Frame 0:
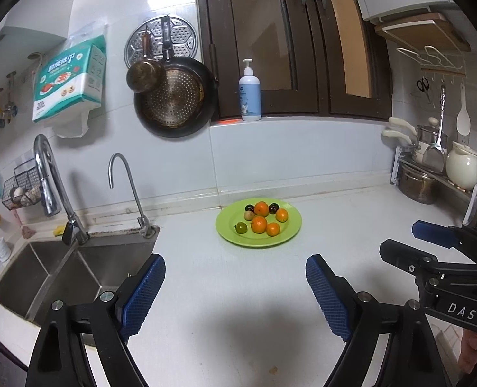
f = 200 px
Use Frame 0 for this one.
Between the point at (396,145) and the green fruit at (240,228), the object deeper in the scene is the point at (396,145).
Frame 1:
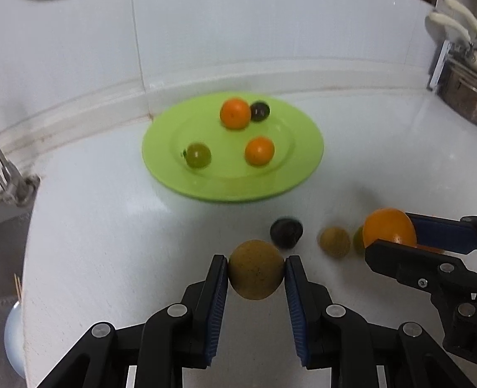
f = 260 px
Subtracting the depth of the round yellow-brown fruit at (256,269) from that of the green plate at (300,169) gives 0.155 metres.
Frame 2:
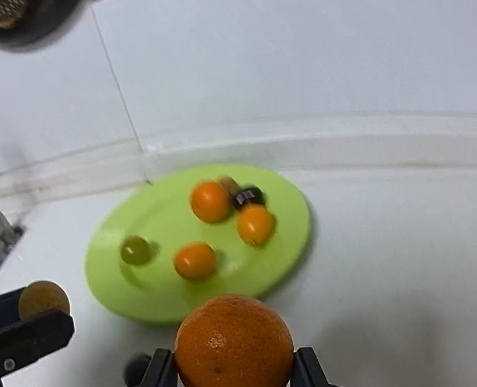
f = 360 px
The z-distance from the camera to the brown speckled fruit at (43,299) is 0.138 metres.
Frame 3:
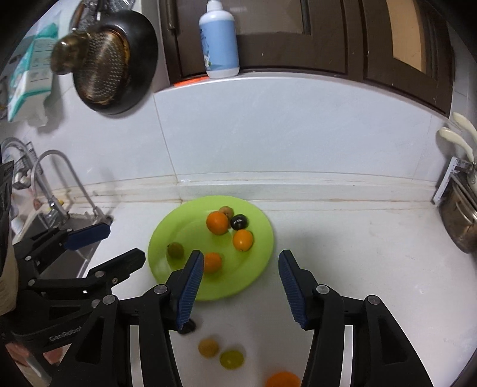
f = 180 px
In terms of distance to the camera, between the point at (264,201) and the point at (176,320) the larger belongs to the point at (264,201).
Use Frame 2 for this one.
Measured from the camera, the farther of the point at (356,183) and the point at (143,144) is the point at (143,144).
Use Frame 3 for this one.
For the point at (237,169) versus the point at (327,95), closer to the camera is the point at (327,95).
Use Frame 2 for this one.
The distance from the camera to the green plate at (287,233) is 0.307 metres.
